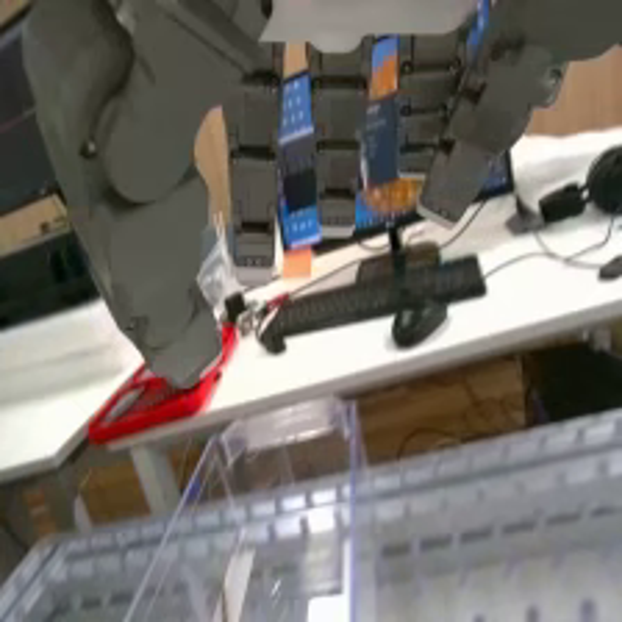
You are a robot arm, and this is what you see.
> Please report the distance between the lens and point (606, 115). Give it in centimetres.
Roughly 211.1 centimetres.
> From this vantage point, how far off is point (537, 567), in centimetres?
I'd say 20.3 centimetres.
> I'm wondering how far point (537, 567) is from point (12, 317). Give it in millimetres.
Around 1159 millimetres, point to point.
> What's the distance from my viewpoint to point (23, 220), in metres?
Around 2.129 metres.
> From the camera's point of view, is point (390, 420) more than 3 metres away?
No.
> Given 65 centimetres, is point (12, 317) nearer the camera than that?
No.
